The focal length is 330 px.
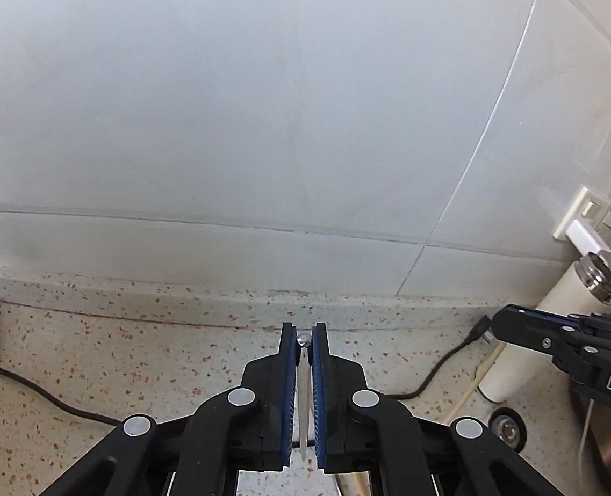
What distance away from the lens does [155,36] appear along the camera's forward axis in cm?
16.9

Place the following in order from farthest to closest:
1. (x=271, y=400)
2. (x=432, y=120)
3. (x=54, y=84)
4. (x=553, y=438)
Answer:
1. (x=553, y=438)
2. (x=432, y=120)
3. (x=54, y=84)
4. (x=271, y=400)

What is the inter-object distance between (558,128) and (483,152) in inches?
4.06

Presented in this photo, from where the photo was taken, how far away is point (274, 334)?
36.0cm

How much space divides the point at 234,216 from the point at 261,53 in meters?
0.14

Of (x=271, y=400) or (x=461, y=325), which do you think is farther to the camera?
(x=461, y=325)

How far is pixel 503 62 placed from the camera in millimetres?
205

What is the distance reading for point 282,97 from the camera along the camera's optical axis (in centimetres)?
21.5

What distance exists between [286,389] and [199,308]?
0.27 m

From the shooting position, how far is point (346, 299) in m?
0.36

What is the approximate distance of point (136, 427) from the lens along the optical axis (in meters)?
0.06

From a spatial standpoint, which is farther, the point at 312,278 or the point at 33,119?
the point at 312,278

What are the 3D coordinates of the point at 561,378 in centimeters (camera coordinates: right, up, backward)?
(42.1, -20.9, -39.3)

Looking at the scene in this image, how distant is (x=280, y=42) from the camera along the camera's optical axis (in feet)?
0.62

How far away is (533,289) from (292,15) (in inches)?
19.89

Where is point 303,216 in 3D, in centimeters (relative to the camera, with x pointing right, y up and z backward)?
(-0.2, 2.8, -28.8)

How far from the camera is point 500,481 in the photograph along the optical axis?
0.05 m

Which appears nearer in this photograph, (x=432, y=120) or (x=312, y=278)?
(x=432, y=120)

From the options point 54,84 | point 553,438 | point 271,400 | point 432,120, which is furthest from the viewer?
point 553,438

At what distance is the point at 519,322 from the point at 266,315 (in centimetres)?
25.6

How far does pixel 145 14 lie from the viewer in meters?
0.16

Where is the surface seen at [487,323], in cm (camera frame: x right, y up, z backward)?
(25.6, -10.5, -40.9)

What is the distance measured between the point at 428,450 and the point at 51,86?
0.29 metres
